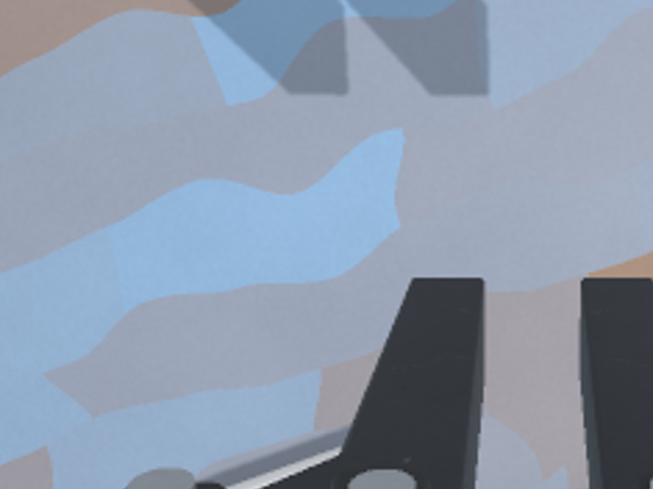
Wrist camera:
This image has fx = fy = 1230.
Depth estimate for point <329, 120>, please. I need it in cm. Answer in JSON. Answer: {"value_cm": 17.3}
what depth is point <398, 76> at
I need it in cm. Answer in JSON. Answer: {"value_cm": 17.0}
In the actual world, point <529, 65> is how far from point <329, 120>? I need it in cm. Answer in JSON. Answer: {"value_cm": 2.9}
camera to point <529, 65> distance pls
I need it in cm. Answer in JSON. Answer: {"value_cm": 16.6}
